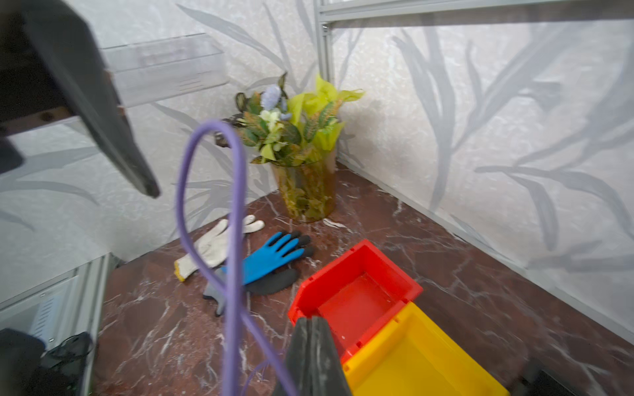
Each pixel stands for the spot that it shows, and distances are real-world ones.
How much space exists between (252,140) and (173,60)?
9.36 inches

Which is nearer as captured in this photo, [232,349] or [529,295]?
[232,349]

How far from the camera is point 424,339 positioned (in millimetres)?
312

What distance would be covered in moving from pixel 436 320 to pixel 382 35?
53.8cm

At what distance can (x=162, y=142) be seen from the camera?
55.4cm

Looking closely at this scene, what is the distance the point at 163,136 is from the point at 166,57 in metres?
0.165

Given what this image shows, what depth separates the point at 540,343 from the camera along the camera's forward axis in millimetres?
325

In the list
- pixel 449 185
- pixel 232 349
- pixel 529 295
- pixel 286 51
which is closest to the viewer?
pixel 232 349

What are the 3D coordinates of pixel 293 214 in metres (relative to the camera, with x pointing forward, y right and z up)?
(0.590, -0.045, -0.037)

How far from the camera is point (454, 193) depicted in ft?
1.619

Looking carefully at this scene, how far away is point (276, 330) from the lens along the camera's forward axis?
1.285 feet

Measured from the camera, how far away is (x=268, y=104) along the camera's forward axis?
1.532 ft

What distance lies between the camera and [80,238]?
21.67 inches

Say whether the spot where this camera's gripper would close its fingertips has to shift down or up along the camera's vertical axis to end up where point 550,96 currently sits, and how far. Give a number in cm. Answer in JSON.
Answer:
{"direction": "up", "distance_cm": 18.6}

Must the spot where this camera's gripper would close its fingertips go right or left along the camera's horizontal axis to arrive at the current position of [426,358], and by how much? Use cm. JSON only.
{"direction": "right", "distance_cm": 17.1}

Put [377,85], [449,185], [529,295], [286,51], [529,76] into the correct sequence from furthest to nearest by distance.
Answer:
[286,51], [377,85], [449,185], [529,295], [529,76]

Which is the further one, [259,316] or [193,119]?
[193,119]

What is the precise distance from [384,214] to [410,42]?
34.7cm

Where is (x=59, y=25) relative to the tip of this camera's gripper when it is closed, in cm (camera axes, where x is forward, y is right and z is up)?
(0.2, -10.9, 12.2)

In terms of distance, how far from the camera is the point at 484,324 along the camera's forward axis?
1.155 feet

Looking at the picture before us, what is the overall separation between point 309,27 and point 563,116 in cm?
56.8

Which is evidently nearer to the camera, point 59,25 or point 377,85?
point 59,25

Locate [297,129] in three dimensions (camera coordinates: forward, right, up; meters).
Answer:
(0.489, -0.028, 0.144)

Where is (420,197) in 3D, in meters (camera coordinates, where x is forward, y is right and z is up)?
(0.581, 0.289, 0.004)

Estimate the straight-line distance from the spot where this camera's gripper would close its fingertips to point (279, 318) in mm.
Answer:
351

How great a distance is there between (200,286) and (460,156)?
0.600 metres

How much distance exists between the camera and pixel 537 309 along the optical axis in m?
0.357
